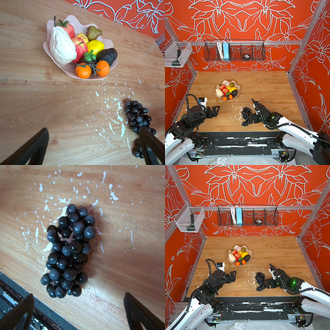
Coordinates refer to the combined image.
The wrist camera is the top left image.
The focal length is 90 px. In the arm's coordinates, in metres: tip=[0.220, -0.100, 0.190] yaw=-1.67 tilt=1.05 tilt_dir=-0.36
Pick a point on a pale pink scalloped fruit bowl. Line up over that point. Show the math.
Pale pink scalloped fruit bowl: at (108, 41)
Where the gripper would land: (64, 135)
Gap right in the image ≈ 0.120 m
Gap up in the image ≈ 0.310 m
Image right, in the arm's axes = (cos(yaw), sin(yaw)) = (cos(-1.67), sin(-1.67)) = (-0.099, -0.995)
Image up, in the arm's axes = (-sin(yaw), cos(yaw)) = (0.995, -0.099)
Move = gap right × image right + gap up × image up = 0.120 × (-0.099, -0.995) + 0.310 × (0.995, -0.099) = (0.297, -0.150) m
Target = tip + move = (0.220, -0.100) + (0.297, -0.150) = (0.517, -0.250) m
Length of the move = √(0.297² + (-0.150)²) = 0.333 m
Lined up to begin with (within 0.02 m)? 0.333 ≥ 0.02, so no
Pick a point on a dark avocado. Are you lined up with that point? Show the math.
Dark avocado: at (107, 55)
Where the gripper would land: (64, 135)
Gap right in the image ≈ 0.088 m
Gap up in the image ≈ 0.202 m
Image right, in the arm's axes = (cos(yaw), sin(yaw)) = (cos(-1.67), sin(-1.67)) = (-0.099, -0.995)
Image up, in the arm's axes = (-sin(yaw), cos(yaw)) = (0.995, -0.099)
Move = gap right × image right + gap up × image up = 0.088 × (-0.099, -0.995) + 0.202 × (0.995, -0.099) = (0.192, -0.108) m
Target = tip + move = (0.220, -0.100) + (0.192, -0.108) = (0.412, -0.208) m
Length of the move = √(0.192² + (-0.108)²) = 0.220 m
Lined up (within 0.02 m)? 0.220 ≥ 0.02, so no
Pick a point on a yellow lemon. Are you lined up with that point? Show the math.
Yellow lemon: at (95, 45)
Where the gripper would land: (64, 135)
Gap right in the image ≈ 0.057 m
Gap up in the image ≈ 0.253 m
Image right, in the arm's axes = (cos(yaw), sin(yaw)) = (cos(-1.67), sin(-1.67)) = (-0.099, -0.995)
Image up, in the arm's axes = (-sin(yaw), cos(yaw)) = (0.995, -0.099)
Move = gap right × image right + gap up × image up = 0.057 × (-0.099, -0.995) + 0.253 × (0.995, -0.099) = (0.246, -0.082) m
Target = tip + move = (0.220, -0.100) + (0.246, -0.082) = (0.466, -0.182) m
Length of the move = √(0.246² + (-0.082)²) = 0.259 m
Lined up (within 0.02 m)? 0.259 ≥ 0.02, so no
